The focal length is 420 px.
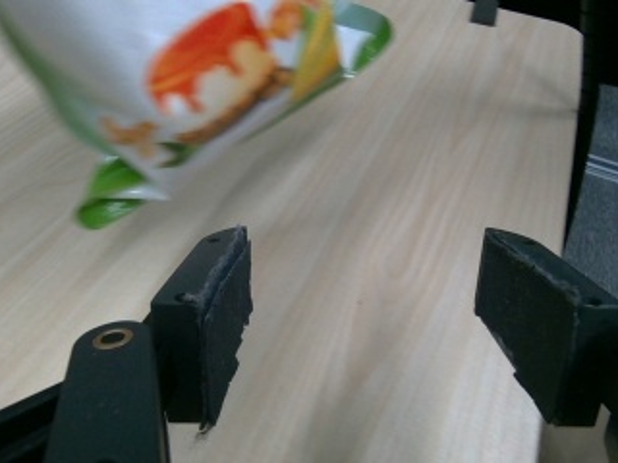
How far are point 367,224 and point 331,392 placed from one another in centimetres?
8.4

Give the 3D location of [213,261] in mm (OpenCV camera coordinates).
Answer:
(-19, 6, 83)

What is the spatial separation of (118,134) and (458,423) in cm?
15.2

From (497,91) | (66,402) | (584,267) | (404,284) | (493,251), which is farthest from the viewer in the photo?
(584,267)

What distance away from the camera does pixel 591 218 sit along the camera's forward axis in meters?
1.023

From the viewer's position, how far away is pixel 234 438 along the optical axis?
0.147m

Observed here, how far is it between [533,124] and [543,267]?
21.8 centimetres

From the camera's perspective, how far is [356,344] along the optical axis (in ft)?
0.552

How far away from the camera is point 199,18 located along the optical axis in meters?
0.116

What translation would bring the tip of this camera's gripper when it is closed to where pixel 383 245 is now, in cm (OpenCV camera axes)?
(2.0, 0.0, 8.7)

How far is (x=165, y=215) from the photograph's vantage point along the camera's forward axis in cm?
20.9

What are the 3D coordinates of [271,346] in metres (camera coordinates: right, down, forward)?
(-0.015, 0.046, 0.168)

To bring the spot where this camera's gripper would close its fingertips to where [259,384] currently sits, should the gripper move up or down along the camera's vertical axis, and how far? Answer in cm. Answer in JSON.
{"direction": "down", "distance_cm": 5.2}

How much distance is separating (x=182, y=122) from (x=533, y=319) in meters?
0.106

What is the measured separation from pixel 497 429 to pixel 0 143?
11.17 inches

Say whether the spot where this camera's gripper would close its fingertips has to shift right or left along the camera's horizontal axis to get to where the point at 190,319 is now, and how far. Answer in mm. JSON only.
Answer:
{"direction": "left", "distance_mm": 35}

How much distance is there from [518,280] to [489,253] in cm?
1.3

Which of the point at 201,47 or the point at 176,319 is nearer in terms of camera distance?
the point at 176,319

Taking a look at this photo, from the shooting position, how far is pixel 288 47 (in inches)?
5.36

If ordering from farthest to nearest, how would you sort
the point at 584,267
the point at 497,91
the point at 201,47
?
1. the point at 584,267
2. the point at 497,91
3. the point at 201,47

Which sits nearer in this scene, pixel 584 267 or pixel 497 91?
pixel 497 91

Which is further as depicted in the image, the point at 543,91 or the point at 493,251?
the point at 543,91

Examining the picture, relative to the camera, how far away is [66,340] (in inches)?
6.65

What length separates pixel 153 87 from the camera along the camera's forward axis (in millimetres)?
117

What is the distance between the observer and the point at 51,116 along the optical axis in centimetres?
25.3

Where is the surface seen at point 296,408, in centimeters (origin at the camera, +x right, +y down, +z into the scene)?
(-0.4, 6.5, 15.3)

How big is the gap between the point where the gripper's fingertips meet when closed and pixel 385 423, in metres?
0.075
